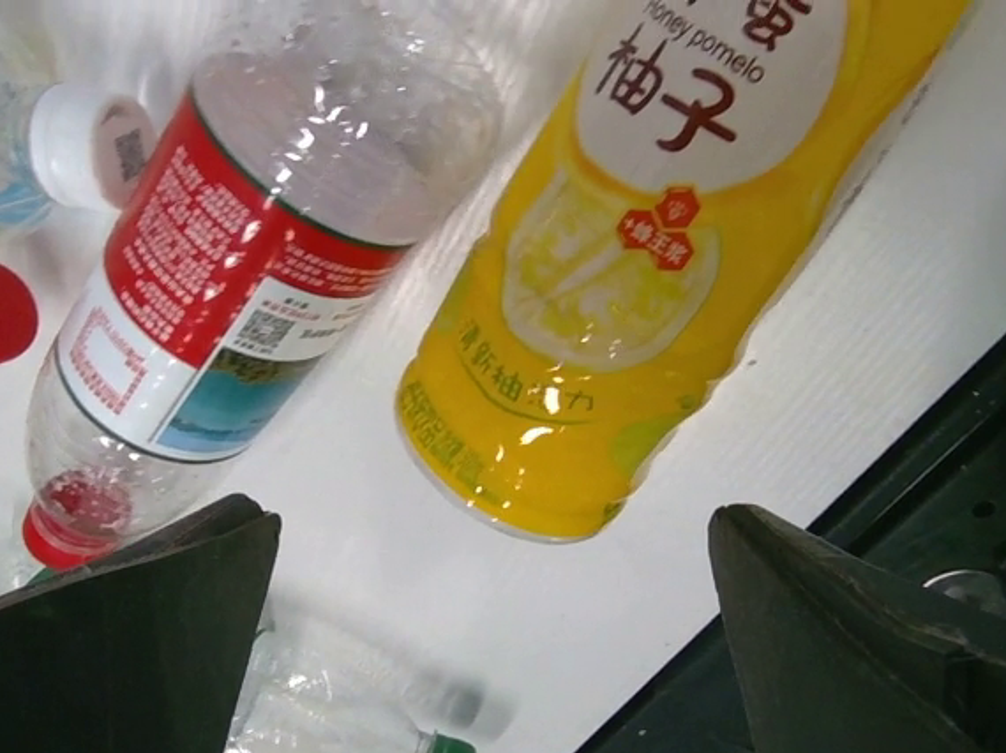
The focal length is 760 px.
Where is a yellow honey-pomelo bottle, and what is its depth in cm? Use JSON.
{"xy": [708, 149], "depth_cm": 13.7}
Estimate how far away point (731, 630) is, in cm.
13.7
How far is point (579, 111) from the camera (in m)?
0.147
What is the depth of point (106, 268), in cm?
18.6
